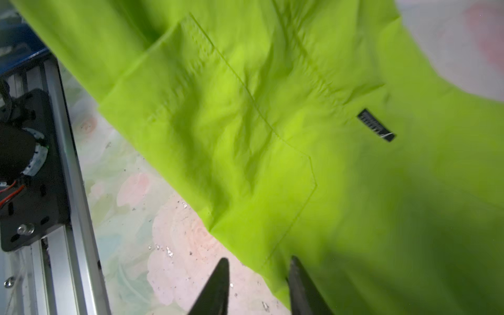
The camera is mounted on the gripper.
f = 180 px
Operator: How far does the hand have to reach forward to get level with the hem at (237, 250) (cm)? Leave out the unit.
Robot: 4.3
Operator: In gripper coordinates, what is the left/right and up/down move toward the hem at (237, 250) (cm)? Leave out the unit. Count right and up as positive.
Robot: (-1.5, -4.2)
